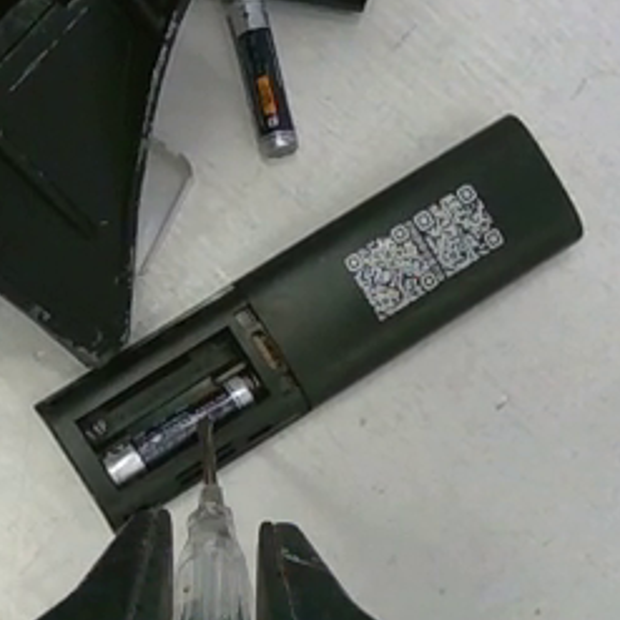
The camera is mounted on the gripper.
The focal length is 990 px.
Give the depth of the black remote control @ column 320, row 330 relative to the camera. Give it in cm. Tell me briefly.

The range from the camera to the black remote control @ column 320, row 330 is 25.5 centimetres.

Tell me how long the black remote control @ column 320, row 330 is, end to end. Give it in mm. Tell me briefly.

Judging from the image, the black remote control @ column 320, row 330 is about 149 millimetres long.

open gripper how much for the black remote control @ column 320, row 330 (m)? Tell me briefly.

The width across the black remote control @ column 320, row 330 works out to 0.038 metres.

